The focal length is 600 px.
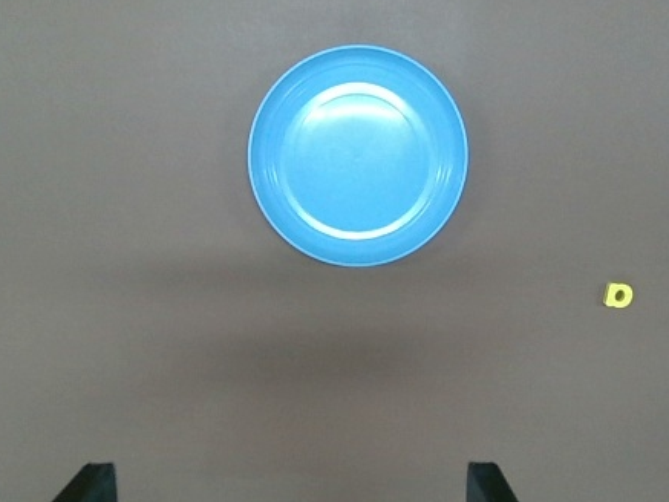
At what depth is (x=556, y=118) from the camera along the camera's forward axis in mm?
552

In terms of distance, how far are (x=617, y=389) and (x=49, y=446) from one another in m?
0.585

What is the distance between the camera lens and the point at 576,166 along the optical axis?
1.838 ft

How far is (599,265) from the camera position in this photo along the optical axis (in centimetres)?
57.8

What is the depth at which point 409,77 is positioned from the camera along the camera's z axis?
532mm

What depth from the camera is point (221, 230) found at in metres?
0.565

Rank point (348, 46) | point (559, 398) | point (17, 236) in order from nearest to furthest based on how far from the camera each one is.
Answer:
1. point (348, 46)
2. point (17, 236)
3. point (559, 398)

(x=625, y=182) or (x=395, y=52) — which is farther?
(x=625, y=182)

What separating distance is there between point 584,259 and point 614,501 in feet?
0.880

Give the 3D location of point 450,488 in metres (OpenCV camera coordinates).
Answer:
(0.122, 0.249, 0.620)

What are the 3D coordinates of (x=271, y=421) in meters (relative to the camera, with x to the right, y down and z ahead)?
(-0.064, 0.173, 0.602)

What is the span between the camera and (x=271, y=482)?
615 millimetres

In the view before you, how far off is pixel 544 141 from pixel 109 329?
45.6 centimetres

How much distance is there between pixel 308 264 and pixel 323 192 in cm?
7.1

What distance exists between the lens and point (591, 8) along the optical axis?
1.748 feet

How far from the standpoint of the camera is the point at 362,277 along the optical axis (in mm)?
576

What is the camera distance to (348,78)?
53.5 centimetres

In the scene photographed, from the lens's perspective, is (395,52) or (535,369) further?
(535,369)

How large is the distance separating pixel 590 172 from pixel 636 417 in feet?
0.853

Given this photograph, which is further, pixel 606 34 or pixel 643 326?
pixel 643 326

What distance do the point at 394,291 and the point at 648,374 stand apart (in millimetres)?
275

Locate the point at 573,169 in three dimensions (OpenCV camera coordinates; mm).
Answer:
(226, -77, 561)

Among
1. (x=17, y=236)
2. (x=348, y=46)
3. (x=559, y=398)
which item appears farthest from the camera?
(x=559, y=398)
